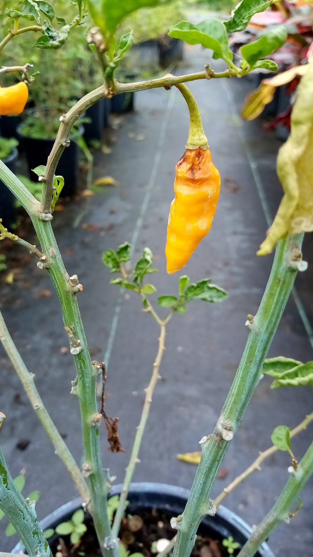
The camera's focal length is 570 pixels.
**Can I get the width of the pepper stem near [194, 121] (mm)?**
Roughly 5 mm

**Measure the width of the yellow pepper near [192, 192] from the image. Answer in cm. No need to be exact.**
Roughly 2 cm

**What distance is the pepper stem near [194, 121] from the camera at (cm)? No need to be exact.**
Roughly 26 cm

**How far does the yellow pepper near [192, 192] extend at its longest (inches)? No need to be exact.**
Roughly 3 in

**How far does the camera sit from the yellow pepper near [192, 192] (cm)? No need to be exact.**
Roughly 27 cm

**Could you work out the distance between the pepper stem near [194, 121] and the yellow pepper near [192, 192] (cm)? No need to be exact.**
Roughly 3 cm

